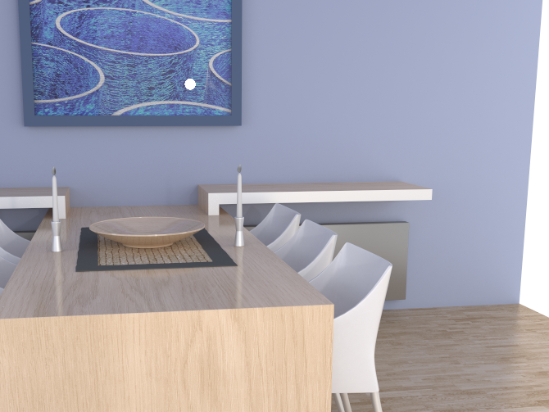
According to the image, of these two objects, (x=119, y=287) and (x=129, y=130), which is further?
(x=129, y=130)

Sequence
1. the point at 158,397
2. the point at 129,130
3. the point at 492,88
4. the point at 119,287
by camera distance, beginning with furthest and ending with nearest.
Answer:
the point at 492,88, the point at 129,130, the point at 119,287, the point at 158,397

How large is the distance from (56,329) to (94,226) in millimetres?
1129

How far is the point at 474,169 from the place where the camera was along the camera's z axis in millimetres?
4794

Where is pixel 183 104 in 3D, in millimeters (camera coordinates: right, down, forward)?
(-534, -592, 4250)

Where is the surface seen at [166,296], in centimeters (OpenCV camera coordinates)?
(-34, 28, 223)

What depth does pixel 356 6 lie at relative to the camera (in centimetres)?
448

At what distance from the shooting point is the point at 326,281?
2808mm

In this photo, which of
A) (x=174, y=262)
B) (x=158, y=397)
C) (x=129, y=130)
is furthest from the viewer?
(x=129, y=130)

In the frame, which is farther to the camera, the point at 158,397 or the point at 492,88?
the point at 492,88

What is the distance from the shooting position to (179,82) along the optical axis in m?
4.23

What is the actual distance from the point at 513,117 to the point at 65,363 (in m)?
3.64

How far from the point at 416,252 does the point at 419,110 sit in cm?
91

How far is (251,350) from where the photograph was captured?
7.04ft

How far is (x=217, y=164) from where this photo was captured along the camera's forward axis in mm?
4409

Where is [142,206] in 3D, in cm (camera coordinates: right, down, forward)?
(-78, 0, 429)

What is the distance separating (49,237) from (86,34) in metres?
1.40

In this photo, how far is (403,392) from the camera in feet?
11.1

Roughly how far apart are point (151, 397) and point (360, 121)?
2.86 meters

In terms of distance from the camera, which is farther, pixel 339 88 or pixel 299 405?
pixel 339 88

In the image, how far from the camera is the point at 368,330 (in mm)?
2397

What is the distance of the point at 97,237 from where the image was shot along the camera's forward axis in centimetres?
324

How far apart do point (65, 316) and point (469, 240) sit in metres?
3.40
